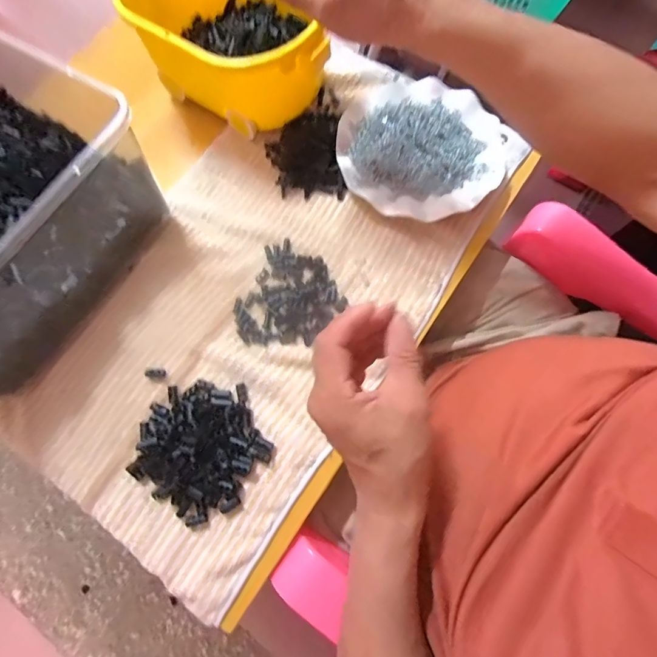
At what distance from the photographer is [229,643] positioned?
723mm

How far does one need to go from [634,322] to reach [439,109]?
1.083ft

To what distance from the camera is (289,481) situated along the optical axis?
1.121 feet

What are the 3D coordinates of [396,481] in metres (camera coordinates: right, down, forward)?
(0.042, 0.094, 0.227)

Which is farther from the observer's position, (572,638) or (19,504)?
(19,504)

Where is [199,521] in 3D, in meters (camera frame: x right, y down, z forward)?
(-0.117, 0.175, 0.334)

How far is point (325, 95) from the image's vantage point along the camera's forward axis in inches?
18.25

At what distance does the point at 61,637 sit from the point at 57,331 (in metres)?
0.781

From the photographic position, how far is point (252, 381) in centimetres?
36.9

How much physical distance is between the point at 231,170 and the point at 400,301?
25.9 cm

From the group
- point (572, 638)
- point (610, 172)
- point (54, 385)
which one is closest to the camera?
point (572, 638)

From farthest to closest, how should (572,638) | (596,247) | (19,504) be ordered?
1. (19,504)
2. (596,247)
3. (572,638)

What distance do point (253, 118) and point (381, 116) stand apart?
14.9 centimetres

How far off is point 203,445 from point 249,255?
0.201m

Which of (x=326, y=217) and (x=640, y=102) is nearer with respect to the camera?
(x=640, y=102)

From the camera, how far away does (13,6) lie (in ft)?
4.261

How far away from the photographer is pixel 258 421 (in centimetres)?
35.8

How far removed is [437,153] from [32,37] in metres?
1.751

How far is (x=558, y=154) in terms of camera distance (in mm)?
317

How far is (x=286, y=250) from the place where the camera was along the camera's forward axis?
0.406 meters

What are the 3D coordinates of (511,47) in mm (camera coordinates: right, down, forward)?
(137, -211, 276)

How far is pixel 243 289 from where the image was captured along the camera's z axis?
1.300 ft

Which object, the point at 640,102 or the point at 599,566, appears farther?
the point at 640,102
